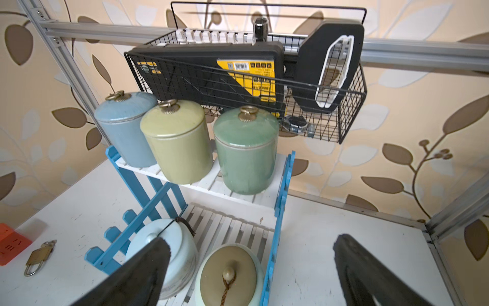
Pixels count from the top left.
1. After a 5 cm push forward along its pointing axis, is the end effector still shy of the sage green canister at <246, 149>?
yes
